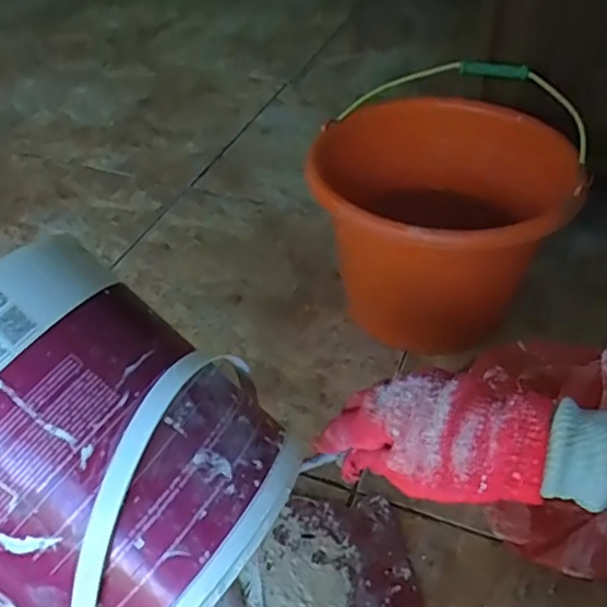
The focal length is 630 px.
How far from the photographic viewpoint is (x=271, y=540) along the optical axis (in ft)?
1.748

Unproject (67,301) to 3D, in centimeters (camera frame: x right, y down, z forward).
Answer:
(-12.0, -0.1, 31.8)

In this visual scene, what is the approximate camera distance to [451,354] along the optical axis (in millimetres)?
723

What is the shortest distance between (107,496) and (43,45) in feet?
4.258

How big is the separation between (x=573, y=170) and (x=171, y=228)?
53.3 centimetres

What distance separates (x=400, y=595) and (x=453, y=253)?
11.41 inches

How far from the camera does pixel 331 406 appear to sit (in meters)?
0.652

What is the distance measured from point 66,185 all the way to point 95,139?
0.413ft

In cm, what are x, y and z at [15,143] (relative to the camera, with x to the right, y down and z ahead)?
(-48.6, -27.0, 105.9)

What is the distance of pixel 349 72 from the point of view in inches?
44.03

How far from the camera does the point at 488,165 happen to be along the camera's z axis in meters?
0.697

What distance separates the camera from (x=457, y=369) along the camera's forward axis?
72.1 cm

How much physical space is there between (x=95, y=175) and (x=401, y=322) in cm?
57.6

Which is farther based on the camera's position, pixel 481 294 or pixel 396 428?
pixel 481 294

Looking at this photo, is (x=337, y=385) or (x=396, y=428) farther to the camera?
(x=337, y=385)

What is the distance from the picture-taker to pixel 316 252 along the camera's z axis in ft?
2.741

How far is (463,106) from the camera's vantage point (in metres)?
0.703

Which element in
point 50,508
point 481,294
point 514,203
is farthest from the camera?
point 514,203

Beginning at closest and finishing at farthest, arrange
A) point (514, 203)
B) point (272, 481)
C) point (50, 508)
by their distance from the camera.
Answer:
point (50, 508)
point (272, 481)
point (514, 203)

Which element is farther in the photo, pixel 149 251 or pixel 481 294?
pixel 149 251

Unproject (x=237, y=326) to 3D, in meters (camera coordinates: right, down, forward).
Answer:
(-0.078, 0.028, 0.739)

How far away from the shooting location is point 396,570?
52.2cm

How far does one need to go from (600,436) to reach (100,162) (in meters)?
0.881
